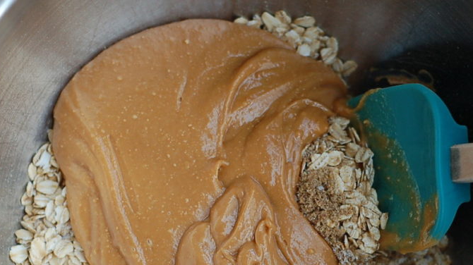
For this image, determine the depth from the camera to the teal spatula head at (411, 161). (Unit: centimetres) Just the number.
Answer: 28.1
